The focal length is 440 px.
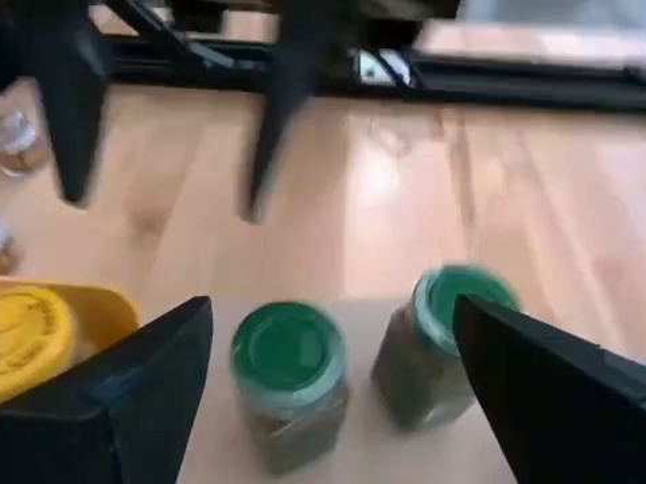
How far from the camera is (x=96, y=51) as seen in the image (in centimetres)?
14.7

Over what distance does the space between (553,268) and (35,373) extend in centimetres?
35.0

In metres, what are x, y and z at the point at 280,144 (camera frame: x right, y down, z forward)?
(-0.015, -0.034, 0.152)

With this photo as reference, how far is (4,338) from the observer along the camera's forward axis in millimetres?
163

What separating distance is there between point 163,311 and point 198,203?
0.109 meters

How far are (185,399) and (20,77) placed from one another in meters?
0.528

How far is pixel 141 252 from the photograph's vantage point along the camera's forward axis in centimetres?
34.1

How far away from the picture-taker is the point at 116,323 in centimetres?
22.9

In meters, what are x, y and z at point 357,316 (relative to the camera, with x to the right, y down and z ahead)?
(0.024, 0.053, 0.315)

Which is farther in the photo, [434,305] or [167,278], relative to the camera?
[167,278]

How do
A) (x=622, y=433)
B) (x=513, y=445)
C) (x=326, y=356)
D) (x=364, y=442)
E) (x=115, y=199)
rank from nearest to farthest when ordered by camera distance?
(x=622, y=433) < (x=513, y=445) < (x=326, y=356) < (x=364, y=442) < (x=115, y=199)

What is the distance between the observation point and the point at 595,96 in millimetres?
504

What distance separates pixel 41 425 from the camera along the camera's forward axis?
1.64 inches

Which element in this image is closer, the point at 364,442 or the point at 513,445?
the point at 513,445

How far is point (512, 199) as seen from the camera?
401mm

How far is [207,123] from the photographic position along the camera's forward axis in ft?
1.482

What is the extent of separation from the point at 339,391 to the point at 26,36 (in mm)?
174

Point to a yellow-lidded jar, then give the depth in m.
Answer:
(3, 343), 0.162 m
